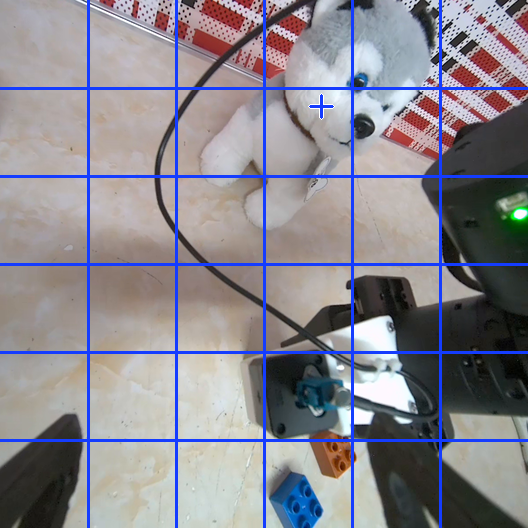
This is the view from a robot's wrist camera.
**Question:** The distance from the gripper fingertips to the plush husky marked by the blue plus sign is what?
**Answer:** The plush husky marked by the blue plus sign lies roughly 246 mm from the fingertips.

